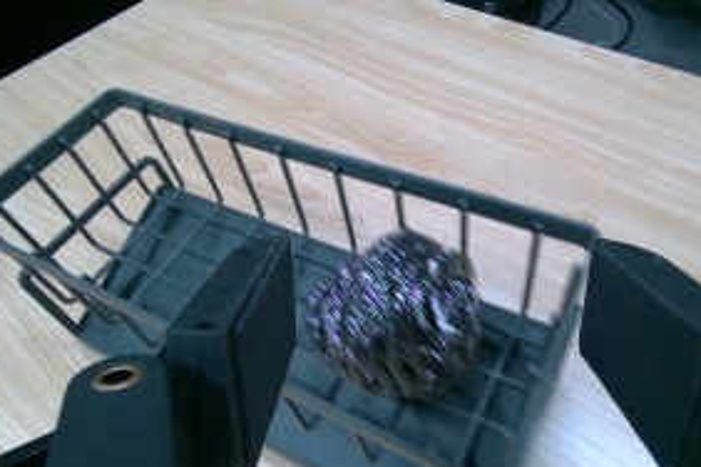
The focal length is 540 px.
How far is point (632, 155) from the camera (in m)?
0.34
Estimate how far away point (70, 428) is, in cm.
5.7
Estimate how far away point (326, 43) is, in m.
0.45
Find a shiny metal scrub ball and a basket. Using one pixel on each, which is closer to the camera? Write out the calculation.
Shiny metal scrub ball: pixel (394, 309), depth ≈ 17.3 cm
Basket: pixel (160, 209), depth ≈ 28.4 cm
Compare the depths: 17.3 < 28.4
Answer: shiny metal scrub ball
